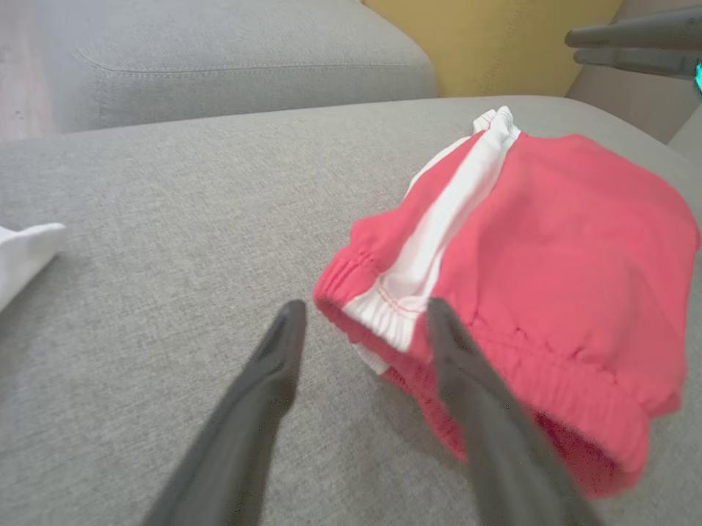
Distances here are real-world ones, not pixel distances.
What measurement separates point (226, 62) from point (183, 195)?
0.324 meters

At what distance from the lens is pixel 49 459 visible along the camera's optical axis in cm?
10.8

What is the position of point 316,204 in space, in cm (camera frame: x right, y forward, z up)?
(-2.0, 21.5, 3.5)

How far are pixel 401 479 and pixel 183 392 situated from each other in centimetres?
8.5

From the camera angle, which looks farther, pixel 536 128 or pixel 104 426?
pixel 536 128

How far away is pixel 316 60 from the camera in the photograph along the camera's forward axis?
504mm

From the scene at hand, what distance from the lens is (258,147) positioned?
0.253 metres

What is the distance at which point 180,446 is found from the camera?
0.385 feet

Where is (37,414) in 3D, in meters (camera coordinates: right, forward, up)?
(-0.104, 0.116, -0.051)

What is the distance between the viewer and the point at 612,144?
404 millimetres

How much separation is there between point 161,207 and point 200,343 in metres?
0.088

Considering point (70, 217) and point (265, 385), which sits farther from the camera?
point (70, 217)

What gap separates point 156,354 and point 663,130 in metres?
1.117

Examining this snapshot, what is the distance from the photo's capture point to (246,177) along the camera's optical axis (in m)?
0.223

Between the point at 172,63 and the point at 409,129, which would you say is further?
the point at 172,63

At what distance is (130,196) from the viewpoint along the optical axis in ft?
0.636

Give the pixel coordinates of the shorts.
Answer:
(554, 240)

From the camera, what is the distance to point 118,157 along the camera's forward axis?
0.220 metres
